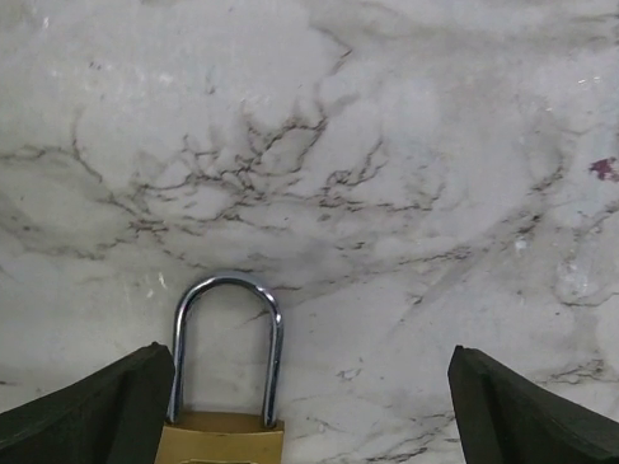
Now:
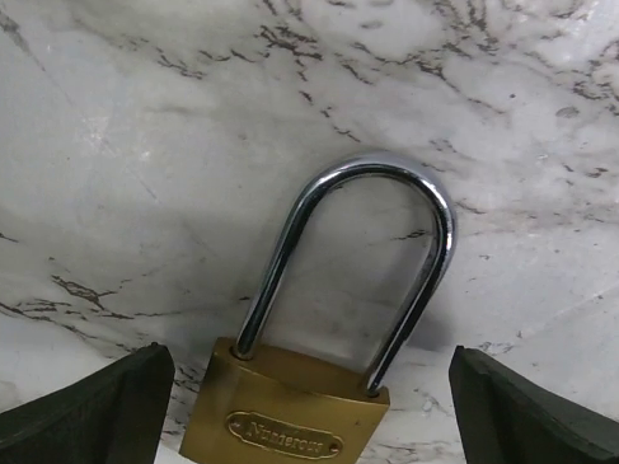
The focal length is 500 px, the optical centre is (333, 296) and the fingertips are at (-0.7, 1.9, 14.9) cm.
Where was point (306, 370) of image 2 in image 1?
[222, 421]
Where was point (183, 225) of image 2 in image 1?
[115, 345]
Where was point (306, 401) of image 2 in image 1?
[225, 441]
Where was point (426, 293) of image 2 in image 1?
[277, 349]
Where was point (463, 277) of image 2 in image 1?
[305, 332]
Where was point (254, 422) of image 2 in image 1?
out of view
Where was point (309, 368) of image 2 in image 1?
[224, 419]
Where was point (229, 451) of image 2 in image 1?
out of view
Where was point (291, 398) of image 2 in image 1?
[214, 442]
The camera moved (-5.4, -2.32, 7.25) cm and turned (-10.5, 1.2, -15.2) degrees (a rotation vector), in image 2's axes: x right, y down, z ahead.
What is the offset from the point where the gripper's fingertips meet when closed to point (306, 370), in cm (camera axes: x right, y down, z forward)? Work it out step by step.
Match in image 1: (222, 421)
Lens distortion: small
Corrected for the turn = (222, 421) rotated by (10.5, -1.2, 15.2) degrees = (197, 294)
Disparity in x = 197 − 306 = -109 px
Pixels from centre = 197 − 333 = -136 px
Depth = (focal length × move right − pixels from centre × move ahead) / disparity = (500 × (-5.4) − (-136) × 7.25) / (-109) = (-2700 − (-986)) / (-109) = -1714 / (-109) = 15.7 cm
Right of the camera = (x − centre x) × depth / focal length = (306 − 333) × 15.7 / 500 = -0.8 cm
Down from the camera = (y − centre y) × depth / focal length = (370 − 296) × 15.7 / 500 = 2.3 cm
Offset = (right, down, depth) − fingertips = (-0.8, 2.3, 15.7) − (-0.7, 1.9, 14.9) = (-0.1, 0.4, 0.8) cm
Would closing now pinch that exact spot? yes
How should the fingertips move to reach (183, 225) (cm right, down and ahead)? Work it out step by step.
Match in image 1: (115, 345)
Lens distortion: small
Corrected for the turn = (115, 345) rotated by (10.5, -1.2, 15.2) degrees = (107, 193)
Disparity in x = 107 − 183 = -76 px
Pixels from centre = 107 − 333 = -226 px
Depth = (focal length × move right − pixels from centre × move ahead) / disparity = (500 × (-5.4) − (-226) × 7.25) / (-76) = (-2700 − (-1638.5)) / (-76) = -1061.5 / (-76) = 14.0 cm
Right of the camera = (x − centre x) × depth / focal length = (183 − 333) × 14.0 / 500 = -4.2 cm
Down from the camera = (y − centre y) × depth / focal length = (225 − 296) × 14.0 / 500 = -2.0 cm
Offset = (right, down, depth) − fingertips = (-4.2, -2.0, 14.0) − (-0.7, 1.9, 14.9) = (-3.5, -3.9, -0.9) cm
Would closing now pinch that exact spot? no
